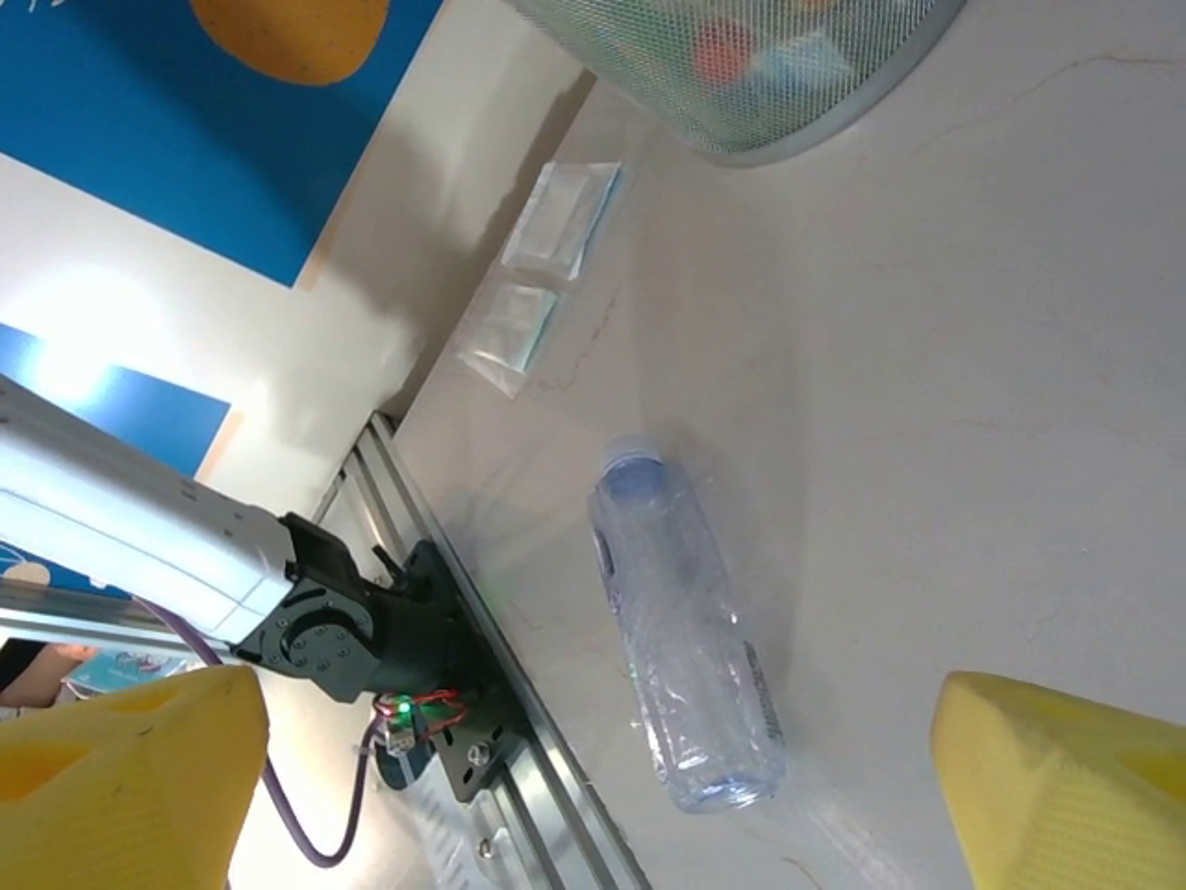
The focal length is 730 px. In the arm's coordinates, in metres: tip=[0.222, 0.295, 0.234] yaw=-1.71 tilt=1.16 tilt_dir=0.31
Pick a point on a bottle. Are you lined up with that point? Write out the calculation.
Bottle: pixel (718, 750)
Where the gripper would land, going straight down: (1084, 789)
Offset right in the picture ≈ -0.111 m
Offset up in the picture ≈ 0.016 m
Picture right, in the arm's axes = (cos(yaw), sin(yaw)) = (cos(-1.71), sin(-1.71)) = (-0.139, -0.990)
Picture up, in the arm's axes = (-sin(yaw), cos(yaw)) = (0.990, -0.139)
Move = offset right * picture right + offset up * picture up = -0.111 * (-0.139, -0.990) + 0.016 * (0.990, -0.139) = (0.031, 0.108) m
Goal = tip + move = (0.222, 0.295) + (0.031, 0.108) = (0.253, 0.403) m
Distance to move = sqrt(0.031^2 + 0.108^2) = 0.112 m
Lined up (within 0.02 m)? 0.112 >= 0.02, so no
